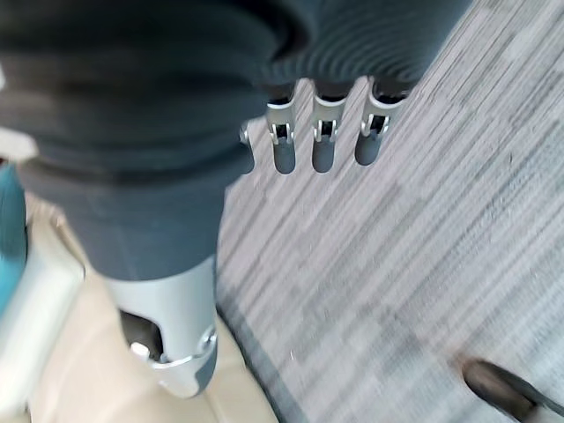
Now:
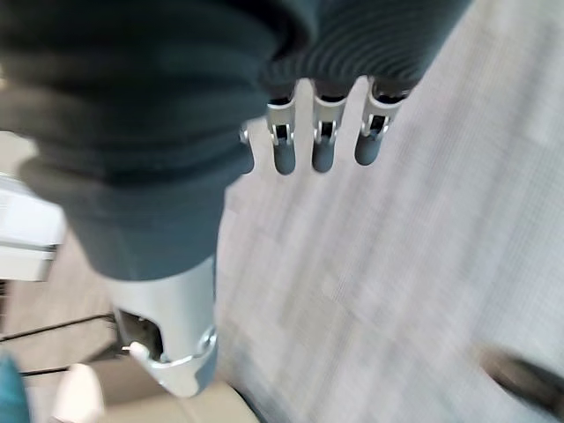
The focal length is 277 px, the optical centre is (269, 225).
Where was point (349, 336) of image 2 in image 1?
[257, 205]
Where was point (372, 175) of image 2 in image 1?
hidden
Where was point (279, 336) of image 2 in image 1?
hidden
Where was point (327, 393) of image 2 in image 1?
[231, 240]
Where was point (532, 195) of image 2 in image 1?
[403, 124]
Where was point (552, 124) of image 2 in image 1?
[442, 73]
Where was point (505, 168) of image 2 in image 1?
hidden
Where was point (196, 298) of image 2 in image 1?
on the gripper
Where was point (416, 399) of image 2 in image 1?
[282, 247]
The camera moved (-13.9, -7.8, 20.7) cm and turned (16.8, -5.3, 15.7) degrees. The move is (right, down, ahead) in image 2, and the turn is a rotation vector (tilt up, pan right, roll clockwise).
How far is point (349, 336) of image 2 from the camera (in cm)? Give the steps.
Same point in image 1: (257, 205)
Lens distortion: small
With the camera's turn undone = (257, 205) rotated by (-16.8, 5.3, -15.7) degrees = (289, 287)
Disparity in x = 289 - 349 = -60 px
Pixels from centre = 289 - 269 = 20 px
Depth = (focal length · move right - pixels from centre · move ahead) / disparity = (277 · (-13.9) - 20 · 20.7) / (-60) = (-3850.3 - 414) / (-60) = -4264.3 / (-60) = 71.1 cm
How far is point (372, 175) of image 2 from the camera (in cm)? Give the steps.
Same point in image 1: hidden, so can't triangulate
Estimated depth ≈ 75.6 cm
